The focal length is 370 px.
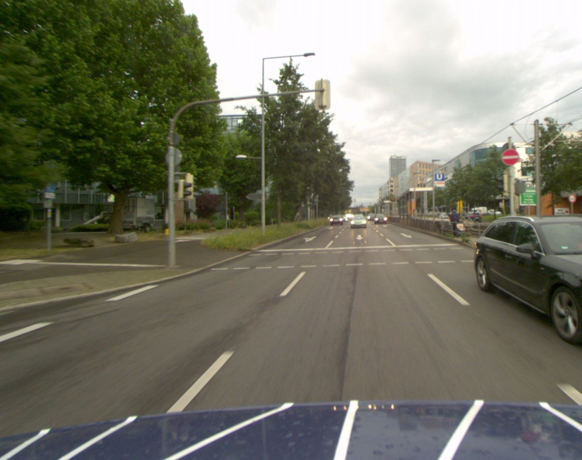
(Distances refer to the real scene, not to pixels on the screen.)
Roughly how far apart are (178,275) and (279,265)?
10.3 ft

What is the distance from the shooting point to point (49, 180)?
14233 millimetres

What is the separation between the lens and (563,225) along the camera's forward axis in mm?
40293

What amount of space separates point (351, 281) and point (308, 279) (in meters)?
1.23

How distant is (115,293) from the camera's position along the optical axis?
31.2ft

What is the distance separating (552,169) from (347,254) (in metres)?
47.0

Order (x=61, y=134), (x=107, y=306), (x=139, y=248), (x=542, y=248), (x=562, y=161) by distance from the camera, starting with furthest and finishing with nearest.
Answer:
(x=562, y=161) → (x=61, y=134) → (x=139, y=248) → (x=107, y=306) → (x=542, y=248)

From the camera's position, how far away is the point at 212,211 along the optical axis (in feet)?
237

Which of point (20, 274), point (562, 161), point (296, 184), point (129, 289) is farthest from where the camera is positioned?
point (562, 161)

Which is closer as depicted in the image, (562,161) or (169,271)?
(169,271)

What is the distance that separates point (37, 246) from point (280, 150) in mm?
16369

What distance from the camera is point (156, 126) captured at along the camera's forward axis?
22.5 metres

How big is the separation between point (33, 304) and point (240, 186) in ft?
125

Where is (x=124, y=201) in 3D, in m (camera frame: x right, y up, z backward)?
(-10.40, 1.90, -26.42)

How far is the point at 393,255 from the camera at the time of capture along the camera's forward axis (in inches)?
561

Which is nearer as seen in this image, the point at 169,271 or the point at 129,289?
the point at 129,289

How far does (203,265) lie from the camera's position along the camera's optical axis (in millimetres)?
13881

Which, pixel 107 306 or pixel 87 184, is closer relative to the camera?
pixel 107 306

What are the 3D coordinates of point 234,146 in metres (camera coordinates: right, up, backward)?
(-6.31, 10.29, -47.10)

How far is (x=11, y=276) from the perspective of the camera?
12.0 m

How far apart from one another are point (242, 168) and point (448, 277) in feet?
127

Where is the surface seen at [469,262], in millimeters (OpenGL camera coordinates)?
(3690, -684, -7088)

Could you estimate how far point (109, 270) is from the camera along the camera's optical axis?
13.0 meters
